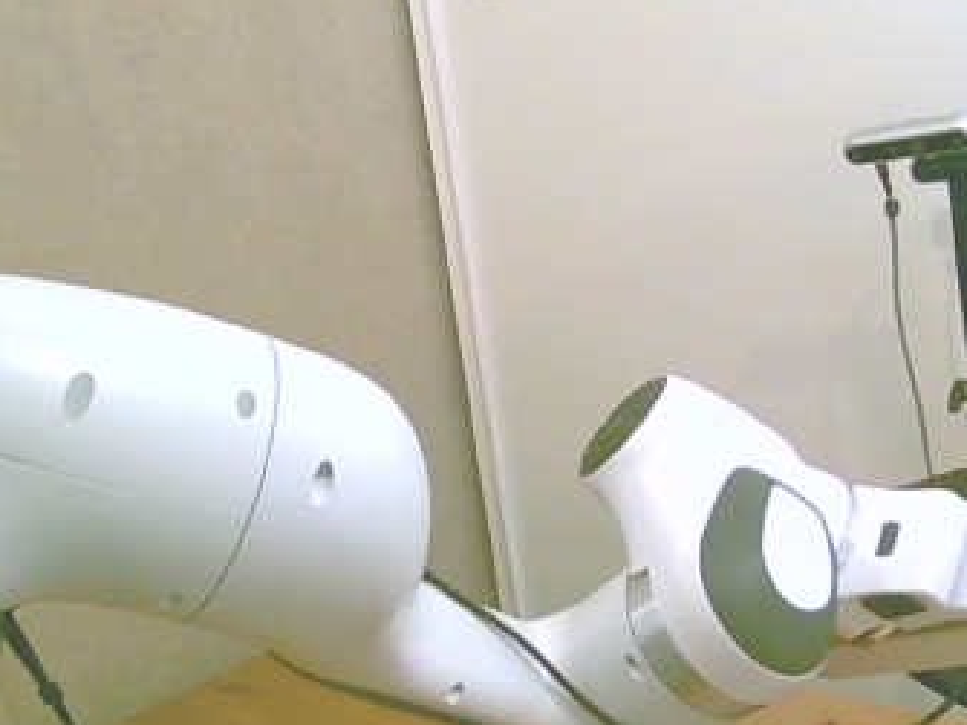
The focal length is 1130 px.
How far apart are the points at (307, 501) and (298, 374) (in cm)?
5.2
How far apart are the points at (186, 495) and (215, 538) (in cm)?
2.1
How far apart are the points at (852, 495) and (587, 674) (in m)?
0.176
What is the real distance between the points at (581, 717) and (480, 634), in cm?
6.9
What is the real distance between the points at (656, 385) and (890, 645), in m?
0.218
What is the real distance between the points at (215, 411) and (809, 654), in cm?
42.5
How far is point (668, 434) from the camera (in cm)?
55.6
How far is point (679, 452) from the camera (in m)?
0.556
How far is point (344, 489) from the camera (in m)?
0.452
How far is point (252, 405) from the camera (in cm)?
43.0
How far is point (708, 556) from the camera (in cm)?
52.9
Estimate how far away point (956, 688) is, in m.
0.688
